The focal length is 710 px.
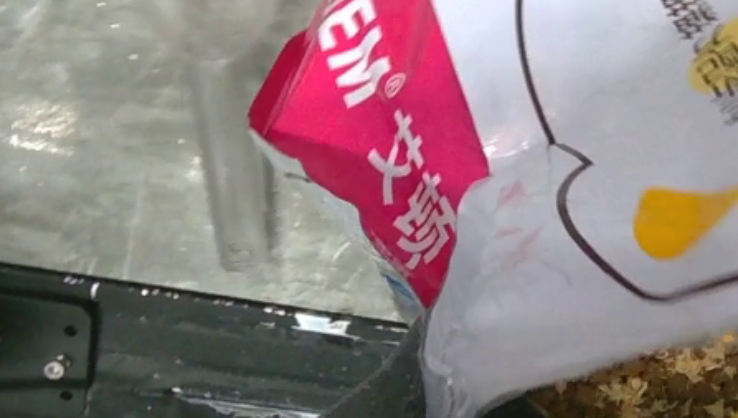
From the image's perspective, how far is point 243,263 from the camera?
39.8cm

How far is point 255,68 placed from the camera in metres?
0.366

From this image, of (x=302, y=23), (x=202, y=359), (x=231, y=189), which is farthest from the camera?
(x=202, y=359)

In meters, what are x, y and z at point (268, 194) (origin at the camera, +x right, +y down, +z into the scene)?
(-0.051, -0.007, 0.386)

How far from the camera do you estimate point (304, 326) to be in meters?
0.409

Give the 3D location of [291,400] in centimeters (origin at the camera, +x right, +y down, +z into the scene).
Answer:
(-4.4, 11.2, 42.2)

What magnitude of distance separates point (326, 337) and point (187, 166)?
0.393 ft

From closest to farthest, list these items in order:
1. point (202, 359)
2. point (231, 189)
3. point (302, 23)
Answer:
point (302, 23)
point (231, 189)
point (202, 359)

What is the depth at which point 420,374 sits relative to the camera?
0.103m

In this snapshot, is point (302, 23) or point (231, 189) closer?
point (302, 23)

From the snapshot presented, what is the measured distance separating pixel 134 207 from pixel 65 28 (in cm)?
9.0

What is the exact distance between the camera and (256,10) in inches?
14.07

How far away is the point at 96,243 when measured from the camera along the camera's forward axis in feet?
1.298

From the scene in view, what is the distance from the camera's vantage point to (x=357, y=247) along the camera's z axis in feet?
1.294

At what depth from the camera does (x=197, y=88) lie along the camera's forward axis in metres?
0.369

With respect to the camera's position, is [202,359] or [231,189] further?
[202,359]

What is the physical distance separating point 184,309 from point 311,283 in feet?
0.229

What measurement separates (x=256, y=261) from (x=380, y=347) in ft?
0.280

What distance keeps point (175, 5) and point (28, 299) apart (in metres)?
0.170

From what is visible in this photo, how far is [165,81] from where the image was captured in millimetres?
369

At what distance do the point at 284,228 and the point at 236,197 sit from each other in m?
0.029

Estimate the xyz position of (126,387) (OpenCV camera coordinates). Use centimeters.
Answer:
(-13.3, 10.0, 41.8)
